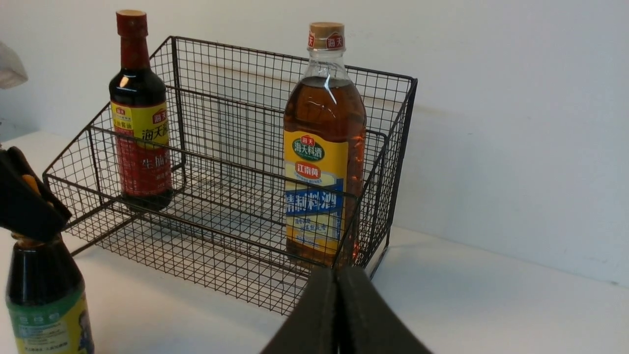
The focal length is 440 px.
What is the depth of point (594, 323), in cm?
52.3
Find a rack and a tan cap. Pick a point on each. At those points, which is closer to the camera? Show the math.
Rack: at (219, 119), depth ~ 71.7 cm
Tan cap: at (326, 36), depth ~ 41.4 cm
Depths: 41.4 < 71.7
Closer to the camera: tan cap
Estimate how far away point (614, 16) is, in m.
0.469
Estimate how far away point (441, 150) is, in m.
0.609
